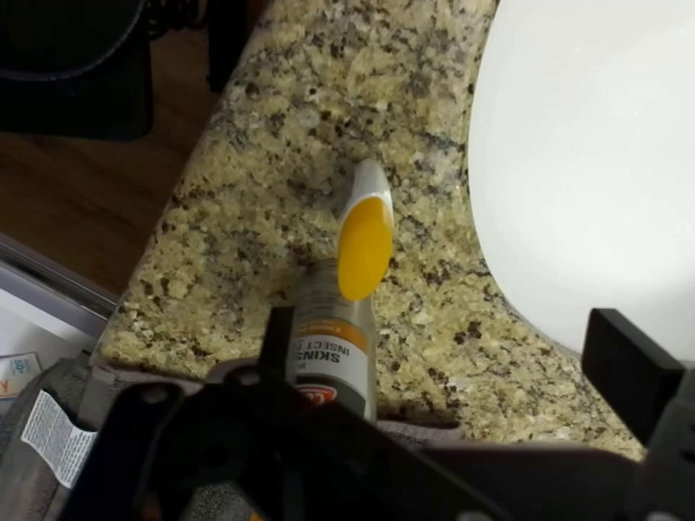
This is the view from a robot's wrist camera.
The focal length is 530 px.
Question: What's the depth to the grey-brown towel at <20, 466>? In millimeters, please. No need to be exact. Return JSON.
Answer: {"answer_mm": 391}

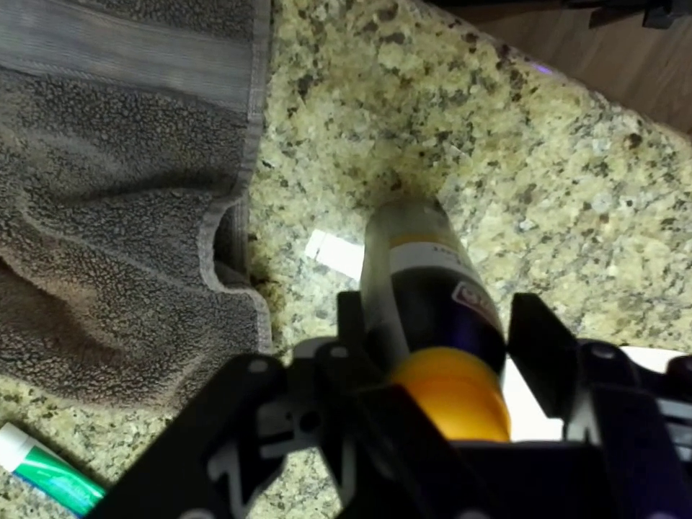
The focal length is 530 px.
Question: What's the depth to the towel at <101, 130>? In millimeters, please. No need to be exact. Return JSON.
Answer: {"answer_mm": 274}

